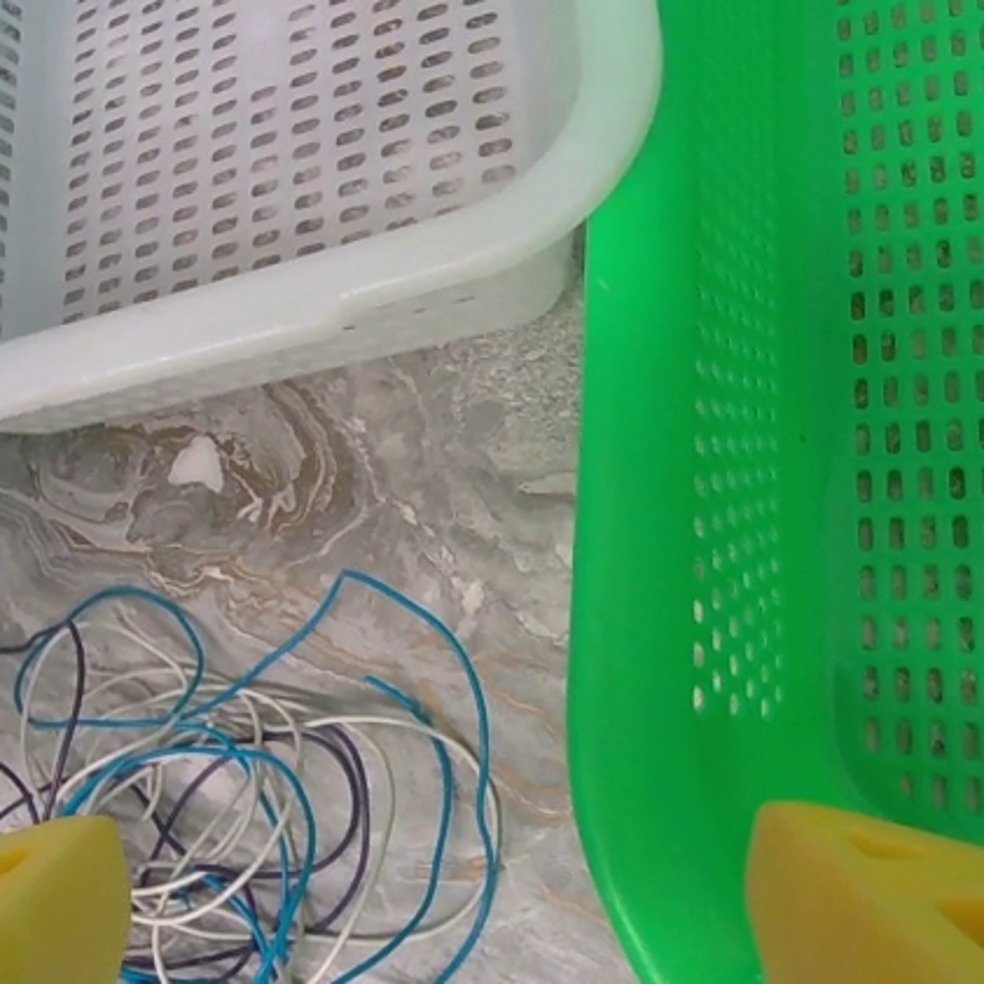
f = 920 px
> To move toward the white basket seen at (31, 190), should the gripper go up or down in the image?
Up
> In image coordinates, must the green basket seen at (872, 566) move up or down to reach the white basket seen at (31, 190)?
Up
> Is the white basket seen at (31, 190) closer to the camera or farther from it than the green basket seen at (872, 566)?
Farther
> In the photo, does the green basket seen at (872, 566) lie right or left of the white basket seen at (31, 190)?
Right
